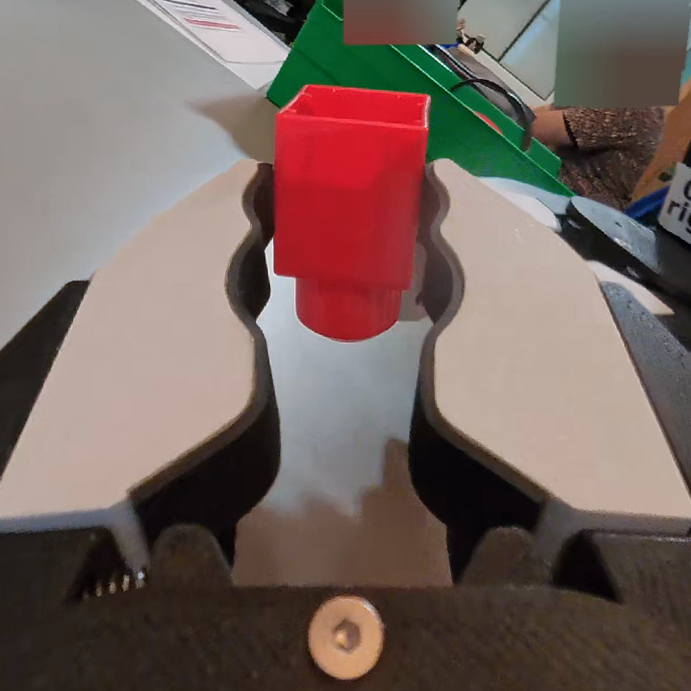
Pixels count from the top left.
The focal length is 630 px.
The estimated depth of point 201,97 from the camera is 16.3 inches.
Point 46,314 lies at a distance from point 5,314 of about 4.9 inches.
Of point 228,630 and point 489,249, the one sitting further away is point 489,249.
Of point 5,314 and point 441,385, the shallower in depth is point 441,385.
